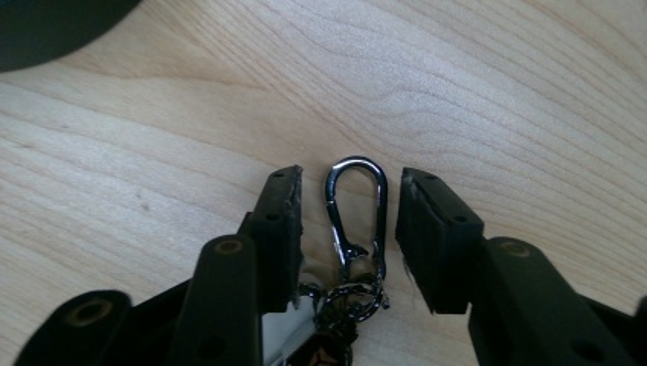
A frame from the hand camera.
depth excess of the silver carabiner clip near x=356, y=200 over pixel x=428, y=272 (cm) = 3.4
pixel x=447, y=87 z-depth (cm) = 11.3
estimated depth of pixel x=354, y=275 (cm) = 11.1
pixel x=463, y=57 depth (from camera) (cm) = 11.2
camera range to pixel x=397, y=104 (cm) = 11.2
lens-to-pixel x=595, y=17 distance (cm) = 11.4
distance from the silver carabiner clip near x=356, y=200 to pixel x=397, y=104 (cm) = 3.6
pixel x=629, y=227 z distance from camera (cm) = 12.3
